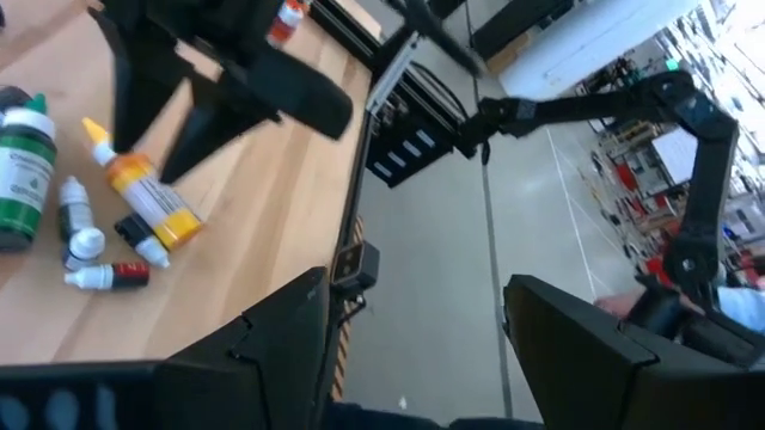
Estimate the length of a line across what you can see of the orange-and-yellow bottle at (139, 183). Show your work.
True size ≈ 12.2 cm
Endpoints: (83, 119), (189, 239)
Apparent size = √((189 − 83)² + (239 − 119)²) = 160 px
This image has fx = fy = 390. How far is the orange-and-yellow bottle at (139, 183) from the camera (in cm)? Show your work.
Distance = focal length × true size / apparent size = 390 × 12.2 / 160 = 29.7 cm
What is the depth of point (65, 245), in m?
0.269
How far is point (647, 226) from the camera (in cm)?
421.8
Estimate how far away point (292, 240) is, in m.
0.413
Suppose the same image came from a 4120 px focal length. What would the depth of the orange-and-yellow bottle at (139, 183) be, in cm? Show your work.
Distance = focal length × true size / apparent size = 4120 × 12.2 / 160 = 314.1 cm
